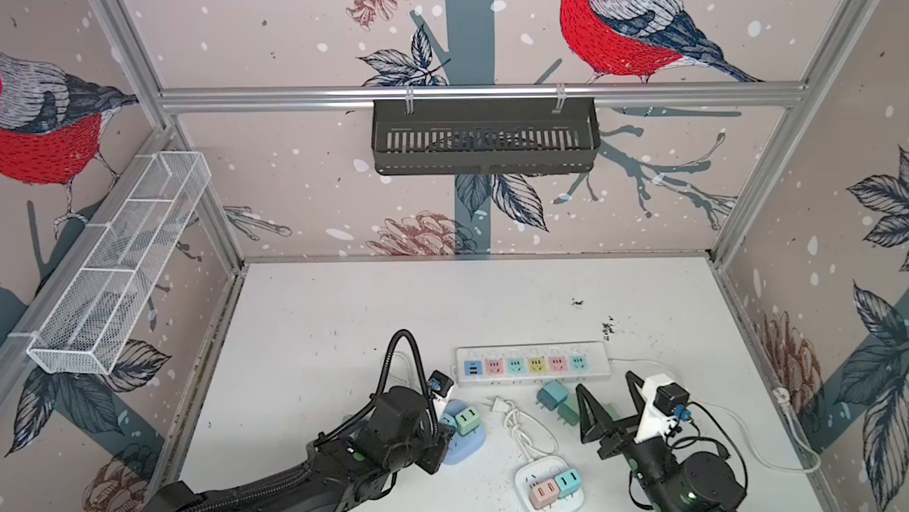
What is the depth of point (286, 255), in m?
1.265
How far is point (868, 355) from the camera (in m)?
0.808
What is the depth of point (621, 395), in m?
0.995
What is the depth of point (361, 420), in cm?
68.3
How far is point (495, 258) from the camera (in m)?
1.291
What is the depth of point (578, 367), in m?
1.003
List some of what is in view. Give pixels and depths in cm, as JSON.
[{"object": "pink charger plug", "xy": [544, 494], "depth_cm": 79.9}, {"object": "dark teal charger plug", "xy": [552, 396], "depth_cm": 96.4}]
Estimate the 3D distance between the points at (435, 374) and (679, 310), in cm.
64.1
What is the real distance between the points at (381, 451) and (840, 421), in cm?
79.7
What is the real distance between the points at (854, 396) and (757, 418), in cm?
16.0
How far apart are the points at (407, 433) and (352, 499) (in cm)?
10.9
